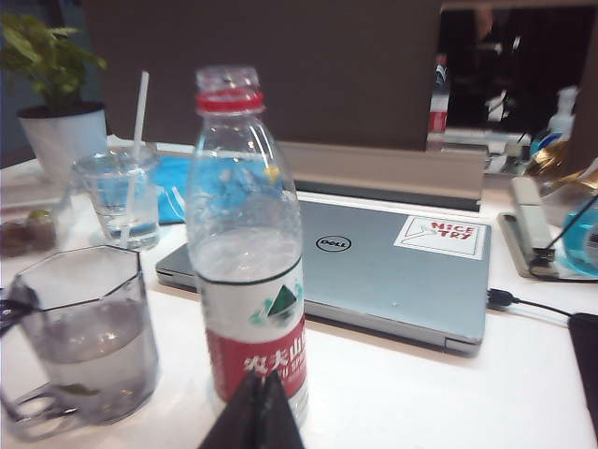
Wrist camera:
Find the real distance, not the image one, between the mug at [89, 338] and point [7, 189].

about 62.0 cm

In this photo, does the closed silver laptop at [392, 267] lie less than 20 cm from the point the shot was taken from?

no

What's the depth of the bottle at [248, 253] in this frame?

about 21.1 cm

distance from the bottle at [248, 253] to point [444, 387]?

about 19.5 cm

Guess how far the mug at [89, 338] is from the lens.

about 25.8 cm

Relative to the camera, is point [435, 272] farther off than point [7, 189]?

no

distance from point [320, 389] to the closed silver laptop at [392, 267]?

about 15.7 cm

